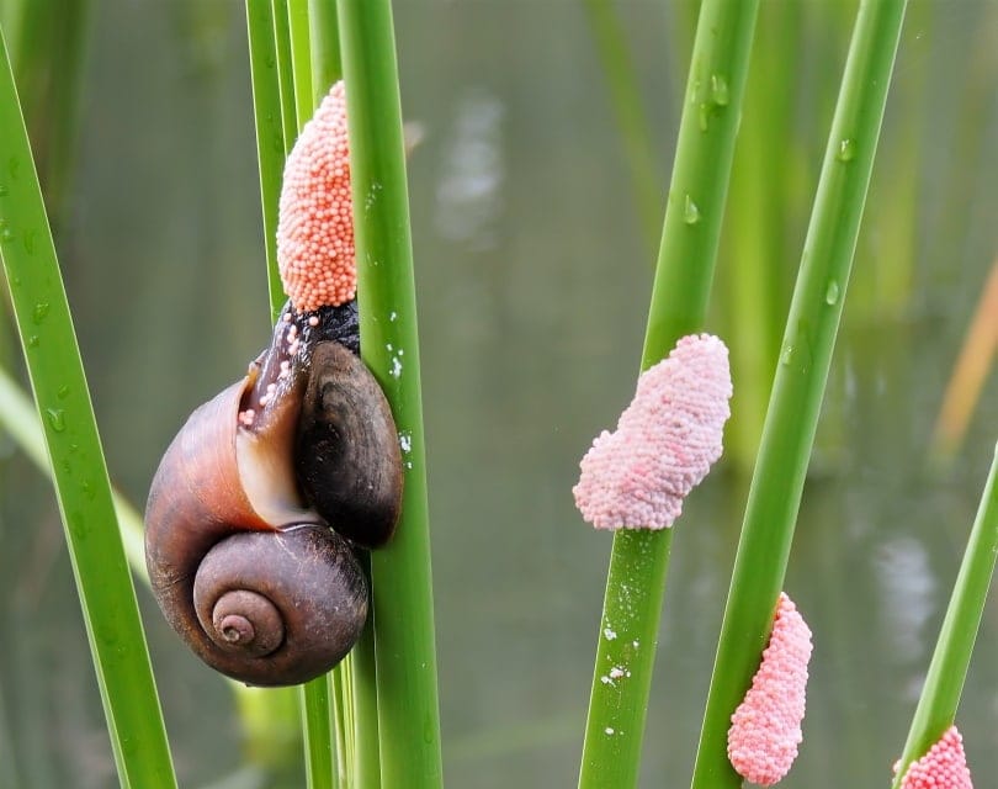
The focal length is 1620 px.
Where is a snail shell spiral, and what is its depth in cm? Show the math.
Position in the image: (266, 518)
Edge pixels: (229, 676), (328, 340)
Span in the image = sqrt((328 - 229)**2 + (676 - 340)**2) = 350 px
Physical span ~ 5.2 cm
Distance from the camera = focal length * physical span / span in the image = 1620 * 5.2 / 350 = 24.1 cm
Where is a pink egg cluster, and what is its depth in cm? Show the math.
Position in the image: (319, 212)
Edge pixels: (314, 308), (336, 84)
Span in the image = sqrt((336 - 314)**2 + (308 - 84)**2) = 225 px
Physical span ~ 3.3 cm
Distance from the camera = focal length * physical span / span in the image = 1620 * 3.3 / 225 = 23.8 cm
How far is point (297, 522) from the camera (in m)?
0.246
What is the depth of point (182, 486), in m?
0.244
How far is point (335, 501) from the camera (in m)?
0.239
